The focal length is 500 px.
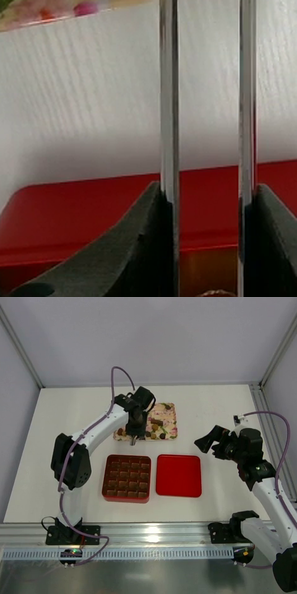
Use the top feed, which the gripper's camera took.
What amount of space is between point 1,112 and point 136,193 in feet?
0.26

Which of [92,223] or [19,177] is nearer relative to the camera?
[92,223]

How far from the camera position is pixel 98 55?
24.2cm

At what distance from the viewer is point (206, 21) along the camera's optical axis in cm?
22.7

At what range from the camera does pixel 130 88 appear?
0.815 ft

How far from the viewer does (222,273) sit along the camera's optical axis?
246 millimetres

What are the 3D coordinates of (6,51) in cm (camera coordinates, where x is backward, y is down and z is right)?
(-24.7, -4.6, -6.6)

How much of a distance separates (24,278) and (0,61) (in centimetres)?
10.7

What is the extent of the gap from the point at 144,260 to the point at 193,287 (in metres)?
0.17

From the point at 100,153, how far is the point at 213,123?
0.06 metres

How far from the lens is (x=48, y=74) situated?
0.819 feet

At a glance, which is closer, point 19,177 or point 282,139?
point 282,139

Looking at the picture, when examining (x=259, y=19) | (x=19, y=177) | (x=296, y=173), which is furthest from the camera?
(x=19, y=177)

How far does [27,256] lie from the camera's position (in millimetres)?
234

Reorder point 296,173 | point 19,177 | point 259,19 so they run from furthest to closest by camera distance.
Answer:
point 19,177, point 296,173, point 259,19

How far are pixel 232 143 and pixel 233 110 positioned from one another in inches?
0.75

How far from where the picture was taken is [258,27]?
226 mm

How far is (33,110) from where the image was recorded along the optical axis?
0.856 ft

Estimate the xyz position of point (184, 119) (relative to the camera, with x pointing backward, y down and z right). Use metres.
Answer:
(-0.253, -0.015, 0.018)

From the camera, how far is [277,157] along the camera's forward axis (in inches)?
10.18

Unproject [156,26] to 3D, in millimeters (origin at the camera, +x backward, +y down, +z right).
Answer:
(-231, -56, 4)

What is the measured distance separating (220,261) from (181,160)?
0.186ft

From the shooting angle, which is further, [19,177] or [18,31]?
[19,177]
